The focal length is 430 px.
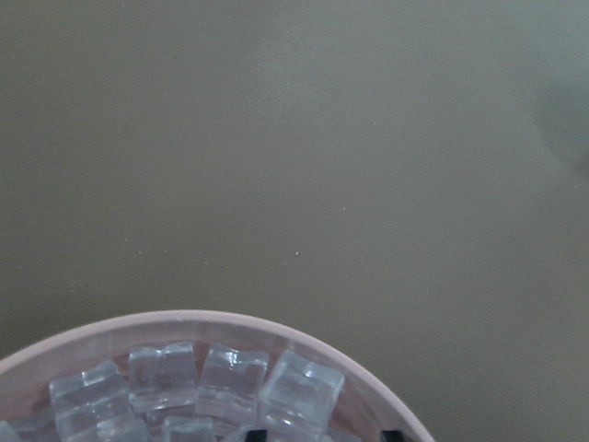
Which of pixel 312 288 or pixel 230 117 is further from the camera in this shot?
pixel 230 117

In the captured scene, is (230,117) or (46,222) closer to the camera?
(46,222)

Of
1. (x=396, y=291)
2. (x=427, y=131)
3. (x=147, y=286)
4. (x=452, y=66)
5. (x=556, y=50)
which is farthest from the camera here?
(x=556, y=50)

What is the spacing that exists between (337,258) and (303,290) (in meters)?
0.03

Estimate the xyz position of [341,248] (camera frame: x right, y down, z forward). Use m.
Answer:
(0.028, 0.015, 0.258)

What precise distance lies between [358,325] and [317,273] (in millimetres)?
38

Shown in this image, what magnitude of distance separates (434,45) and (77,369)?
1.005ft

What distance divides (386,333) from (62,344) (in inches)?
6.54

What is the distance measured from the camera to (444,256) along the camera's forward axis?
0.27 meters

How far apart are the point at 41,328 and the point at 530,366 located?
0.904 feet

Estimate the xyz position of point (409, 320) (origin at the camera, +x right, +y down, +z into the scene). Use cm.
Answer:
(6.7, 5.7, 25.2)

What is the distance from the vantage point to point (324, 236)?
0.26 meters

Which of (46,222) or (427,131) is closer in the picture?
(46,222)

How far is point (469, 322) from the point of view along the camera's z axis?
25.8cm

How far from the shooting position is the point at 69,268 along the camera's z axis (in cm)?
22.8

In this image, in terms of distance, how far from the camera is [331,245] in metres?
0.26

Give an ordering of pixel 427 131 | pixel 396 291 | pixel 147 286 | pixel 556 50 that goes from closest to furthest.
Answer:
pixel 147 286 < pixel 396 291 < pixel 427 131 < pixel 556 50

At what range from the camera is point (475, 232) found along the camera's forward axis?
10.91 inches

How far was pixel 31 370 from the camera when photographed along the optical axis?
158mm

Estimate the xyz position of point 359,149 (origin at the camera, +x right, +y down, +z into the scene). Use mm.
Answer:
(42, -48, 280)

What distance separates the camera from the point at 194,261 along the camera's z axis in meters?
0.24

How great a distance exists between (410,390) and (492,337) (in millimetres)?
62

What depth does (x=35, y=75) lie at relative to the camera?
256 mm
